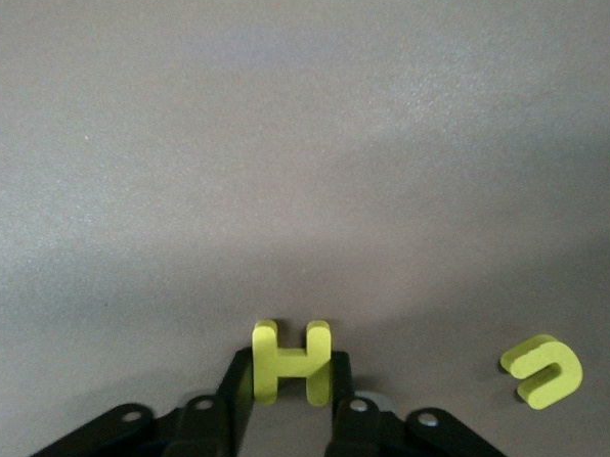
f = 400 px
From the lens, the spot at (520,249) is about 0.148 meters away.
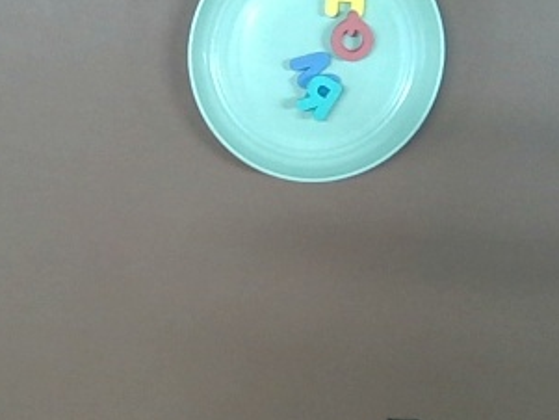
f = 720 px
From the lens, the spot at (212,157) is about 0.601 meters away.
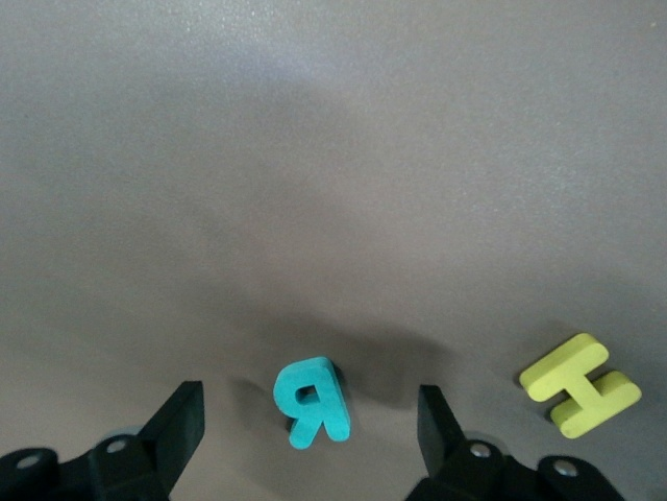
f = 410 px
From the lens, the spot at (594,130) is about 0.132 meters away.
